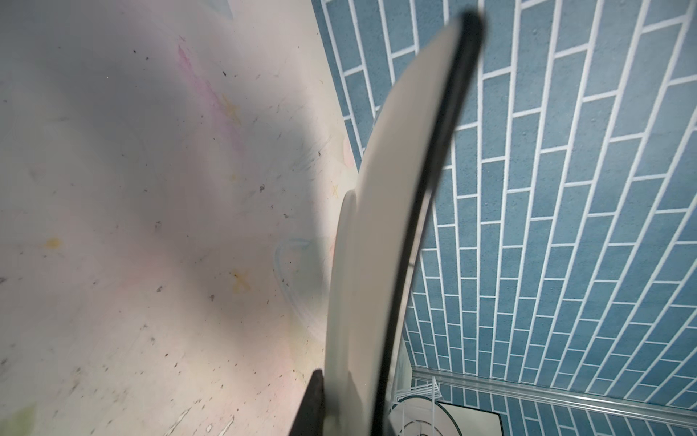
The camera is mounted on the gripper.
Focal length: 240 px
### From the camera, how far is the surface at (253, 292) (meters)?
0.220

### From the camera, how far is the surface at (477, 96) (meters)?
0.376

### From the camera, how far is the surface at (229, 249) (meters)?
0.199

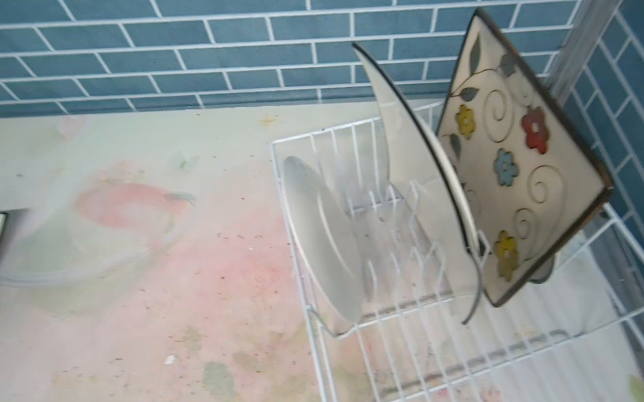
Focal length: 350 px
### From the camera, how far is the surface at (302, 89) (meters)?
0.653

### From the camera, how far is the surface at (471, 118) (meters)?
0.381

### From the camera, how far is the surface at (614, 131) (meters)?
0.493

